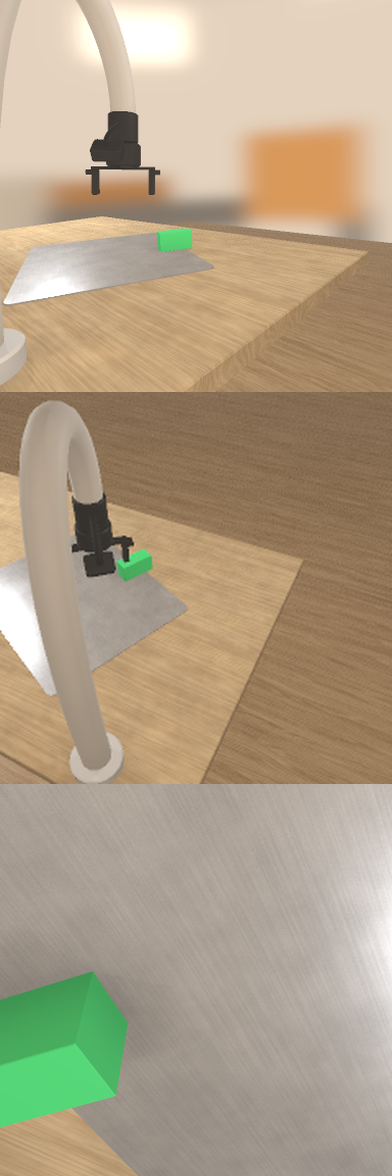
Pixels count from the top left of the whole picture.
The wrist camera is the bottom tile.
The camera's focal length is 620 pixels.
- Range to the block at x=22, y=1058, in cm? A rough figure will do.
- 26 centimetres or so.
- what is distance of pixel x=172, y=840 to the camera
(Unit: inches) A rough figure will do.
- It's 10 inches away.
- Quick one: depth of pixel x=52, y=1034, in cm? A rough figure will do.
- Maybe 26 centimetres.
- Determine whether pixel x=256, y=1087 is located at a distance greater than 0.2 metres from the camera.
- Yes.
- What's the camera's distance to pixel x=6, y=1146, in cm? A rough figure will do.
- 38 centimetres from the camera.
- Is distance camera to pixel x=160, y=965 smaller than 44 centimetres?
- Yes.
